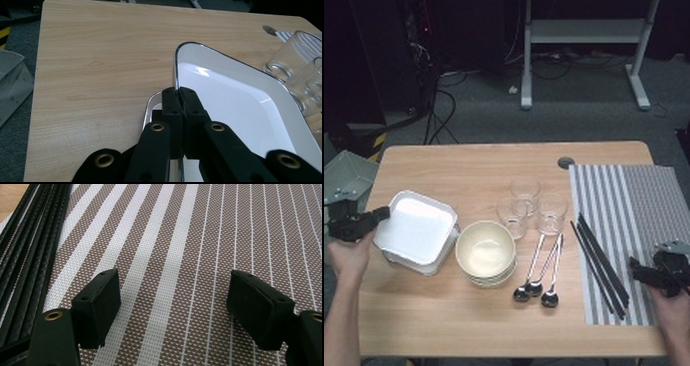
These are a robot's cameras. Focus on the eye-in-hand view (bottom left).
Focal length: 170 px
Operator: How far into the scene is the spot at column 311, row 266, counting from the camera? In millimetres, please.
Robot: ~119 mm.
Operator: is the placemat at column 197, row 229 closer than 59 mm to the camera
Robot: No.
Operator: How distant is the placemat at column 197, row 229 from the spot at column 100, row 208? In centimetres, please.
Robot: ~8.6 cm.
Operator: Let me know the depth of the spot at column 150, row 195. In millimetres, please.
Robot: ~154 mm.
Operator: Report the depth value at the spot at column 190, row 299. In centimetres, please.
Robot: ~10.6 cm.
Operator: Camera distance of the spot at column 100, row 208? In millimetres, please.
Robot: ~145 mm.
